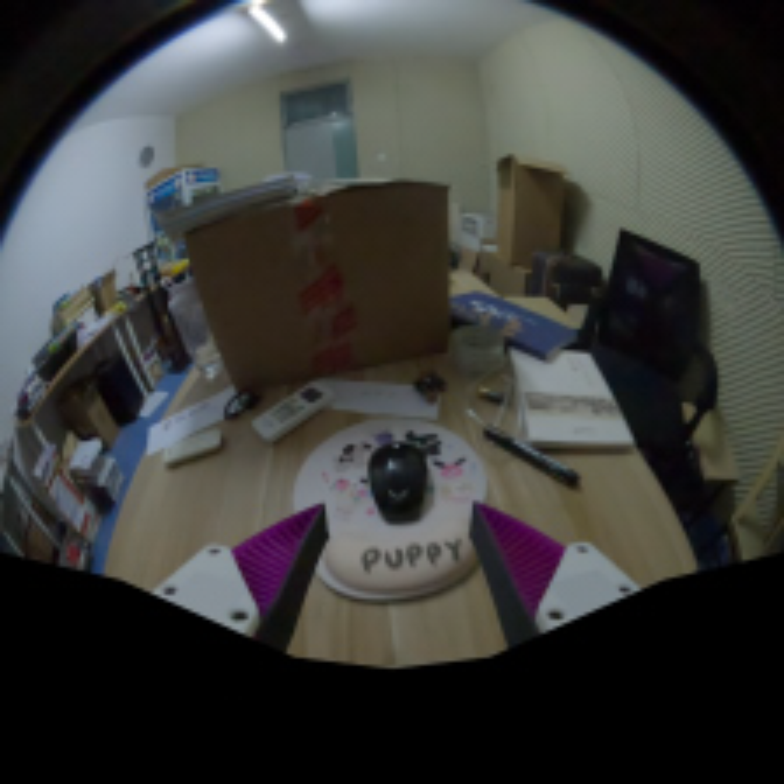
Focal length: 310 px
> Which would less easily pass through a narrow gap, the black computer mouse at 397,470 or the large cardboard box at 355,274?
the large cardboard box
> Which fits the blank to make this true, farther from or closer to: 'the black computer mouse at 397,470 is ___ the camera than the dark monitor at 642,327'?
closer to
